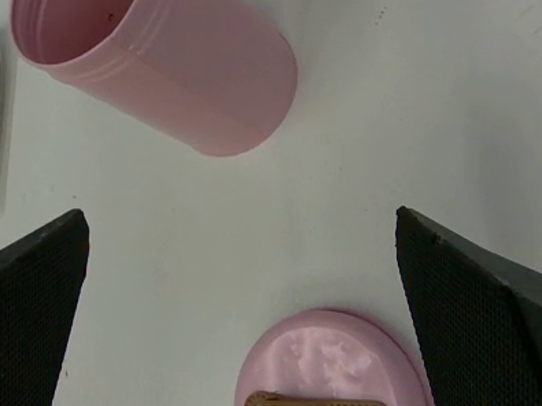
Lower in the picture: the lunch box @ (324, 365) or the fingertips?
the lunch box @ (324, 365)
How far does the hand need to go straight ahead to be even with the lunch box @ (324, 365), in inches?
0.5 in
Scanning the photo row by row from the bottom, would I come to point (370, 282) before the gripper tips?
yes
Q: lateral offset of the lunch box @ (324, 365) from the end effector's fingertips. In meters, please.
0.043 m right
